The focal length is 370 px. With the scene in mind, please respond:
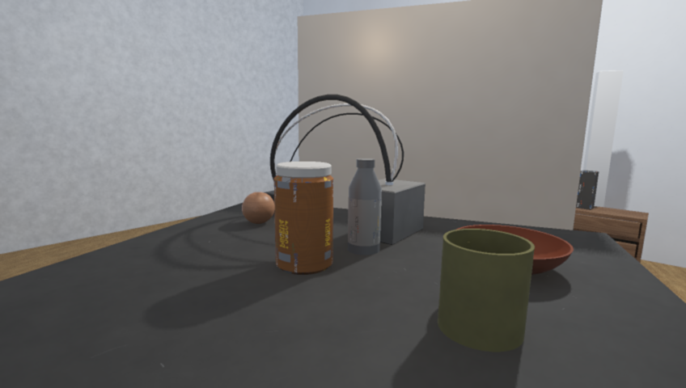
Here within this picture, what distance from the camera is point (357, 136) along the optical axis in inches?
47.82

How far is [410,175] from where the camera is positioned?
1.177m

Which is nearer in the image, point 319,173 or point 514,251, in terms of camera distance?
point 514,251

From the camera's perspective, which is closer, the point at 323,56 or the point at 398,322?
the point at 398,322

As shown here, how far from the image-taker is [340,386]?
30.2cm

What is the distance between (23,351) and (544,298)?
0.553 metres

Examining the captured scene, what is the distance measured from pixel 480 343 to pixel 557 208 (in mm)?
849

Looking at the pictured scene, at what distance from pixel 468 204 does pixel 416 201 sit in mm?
482

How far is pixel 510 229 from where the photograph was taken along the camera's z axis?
62.9cm

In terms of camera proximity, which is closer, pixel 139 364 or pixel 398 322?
pixel 139 364

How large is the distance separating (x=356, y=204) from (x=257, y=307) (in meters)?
0.232

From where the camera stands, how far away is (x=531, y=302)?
17.70 inches

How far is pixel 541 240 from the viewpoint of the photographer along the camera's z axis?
59.4 centimetres

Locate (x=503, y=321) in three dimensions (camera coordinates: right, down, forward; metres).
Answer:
(0.148, 0.118, 0.345)

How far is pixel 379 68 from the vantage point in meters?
1.153

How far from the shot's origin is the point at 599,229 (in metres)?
1.956

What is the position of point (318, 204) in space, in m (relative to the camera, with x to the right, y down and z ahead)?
(-0.033, 0.015, 0.505)
